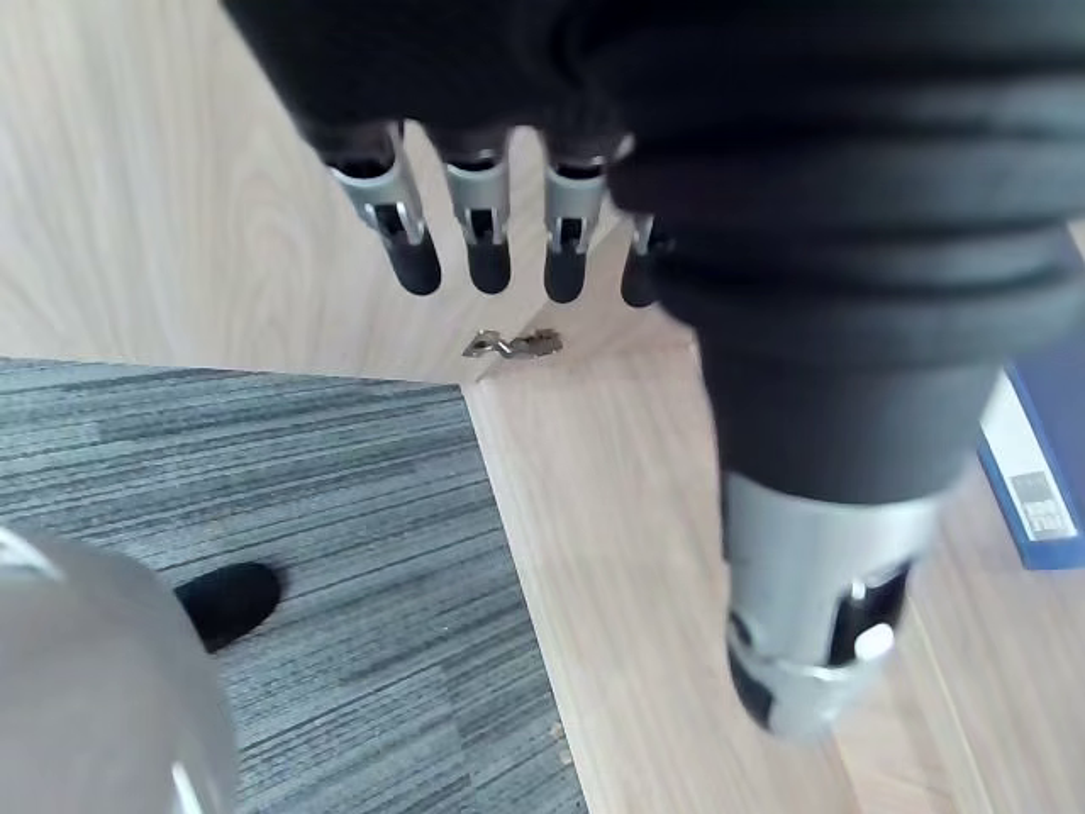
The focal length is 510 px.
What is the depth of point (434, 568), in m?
0.587
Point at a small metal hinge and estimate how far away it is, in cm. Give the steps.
Pixel: (545, 343)
Opposite edges: (466, 346), (561, 343)
Size in the image = sqrt((561 - 466)^2 + (346 - 343)^2) = 95 px
True size ≈ 10.2 cm
Distance = focal length * true size / size in the image = 510 * 10.2 / 95 = 54.8 cm
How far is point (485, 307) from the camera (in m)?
0.433
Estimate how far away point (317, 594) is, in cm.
52.5
